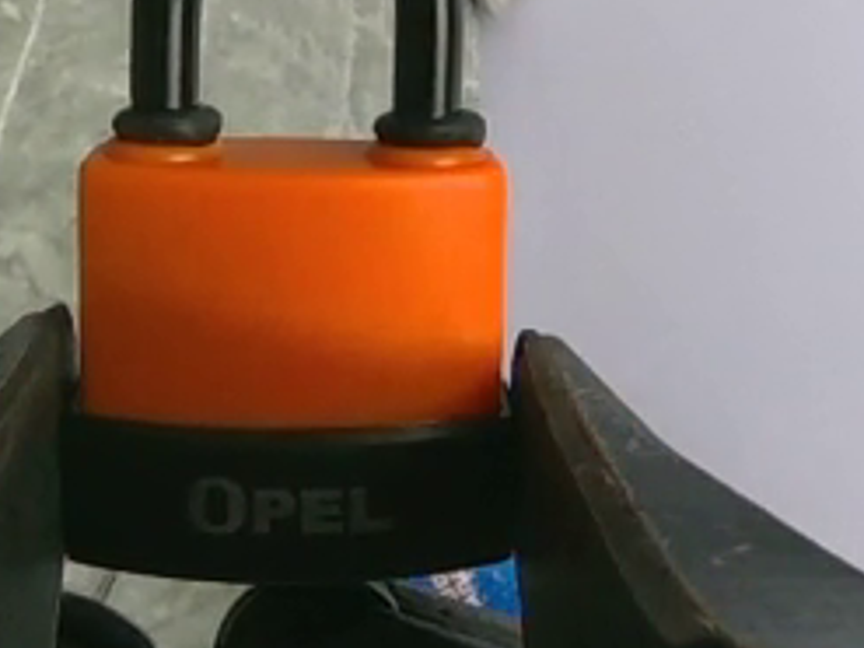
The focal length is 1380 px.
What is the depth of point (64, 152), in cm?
46.8
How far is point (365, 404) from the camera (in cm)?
12.8
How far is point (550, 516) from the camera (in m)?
0.111
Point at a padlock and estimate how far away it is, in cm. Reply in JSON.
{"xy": [292, 295], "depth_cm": 12.8}
